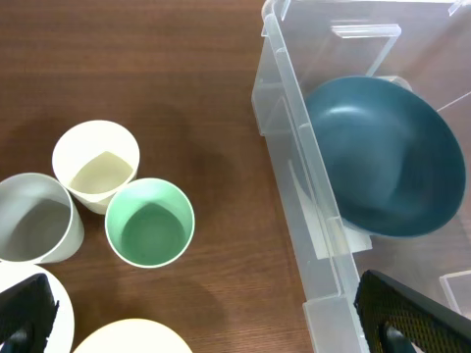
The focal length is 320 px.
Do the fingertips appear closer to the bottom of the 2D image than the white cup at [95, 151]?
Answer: Yes.
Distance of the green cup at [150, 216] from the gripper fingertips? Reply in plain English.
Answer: Straight-line range from the fingertips to the green cup at [150, 216]: 26.4 cm.
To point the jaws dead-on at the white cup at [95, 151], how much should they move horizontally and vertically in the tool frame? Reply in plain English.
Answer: In the gripper's own frame, pointing the fingers straight at the white cup at [95, 151] calls for a shift of 11.9 cm left and 5.1 cm down.
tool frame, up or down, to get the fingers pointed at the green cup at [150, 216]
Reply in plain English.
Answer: To aim directly at the green cup at [150, 216], the end effector must shift, in its own frame, down.
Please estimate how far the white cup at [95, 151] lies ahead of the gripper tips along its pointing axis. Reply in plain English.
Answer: Ignoring sideways offset, the white cup at [95, 151] is ahead of the fingertips along the gripper's axis by 24.3 cm.
